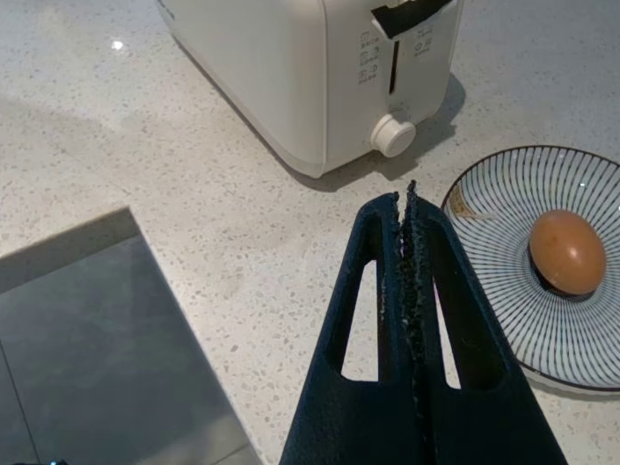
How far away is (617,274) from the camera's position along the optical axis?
376mm

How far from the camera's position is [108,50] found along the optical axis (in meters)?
0.488

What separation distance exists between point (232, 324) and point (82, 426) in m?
0.950

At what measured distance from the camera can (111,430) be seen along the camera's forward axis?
1146 millimetres

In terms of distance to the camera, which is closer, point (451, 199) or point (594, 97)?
point (451, 199)

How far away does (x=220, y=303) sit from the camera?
14.44 inches

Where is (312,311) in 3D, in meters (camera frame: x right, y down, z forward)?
(0.002, 0.051, 0.367)

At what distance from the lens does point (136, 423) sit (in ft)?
3.788

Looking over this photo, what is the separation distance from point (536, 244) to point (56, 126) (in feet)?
1.183

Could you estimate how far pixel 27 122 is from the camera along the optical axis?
0.442m

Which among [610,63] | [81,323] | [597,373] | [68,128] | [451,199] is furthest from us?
[81,323]

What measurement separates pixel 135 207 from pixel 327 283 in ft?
0.477

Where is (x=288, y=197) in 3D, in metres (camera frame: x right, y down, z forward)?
(-0.015, -0.025, 0.413)

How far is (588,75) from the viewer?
498mm

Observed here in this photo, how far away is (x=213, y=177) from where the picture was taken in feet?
1.382

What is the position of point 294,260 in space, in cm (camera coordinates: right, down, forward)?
(-1.0, 1.9, 38.5)

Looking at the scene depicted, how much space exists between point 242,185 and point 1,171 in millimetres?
171

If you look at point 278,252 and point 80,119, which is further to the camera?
point 80,119

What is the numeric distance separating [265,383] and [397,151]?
178 mm

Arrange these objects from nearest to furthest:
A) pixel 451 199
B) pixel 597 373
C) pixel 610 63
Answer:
1. pixel 597 373
2. pixel 451 199
3. pixel 610 63

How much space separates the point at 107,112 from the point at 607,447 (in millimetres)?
421

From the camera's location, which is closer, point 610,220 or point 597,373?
point 597,373

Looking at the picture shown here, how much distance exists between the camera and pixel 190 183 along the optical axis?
1.370 feet
